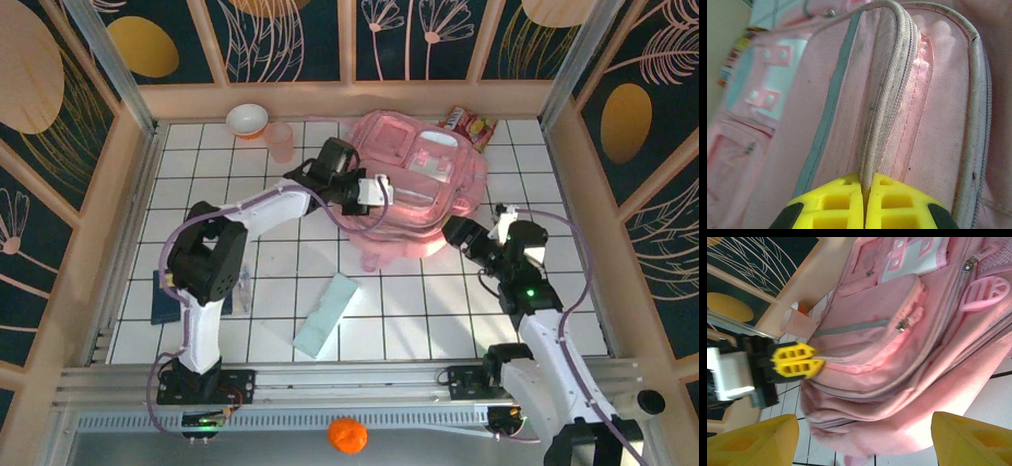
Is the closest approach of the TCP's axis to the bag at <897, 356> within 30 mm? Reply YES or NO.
NO.

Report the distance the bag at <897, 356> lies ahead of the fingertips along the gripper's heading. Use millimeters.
~103 mm.

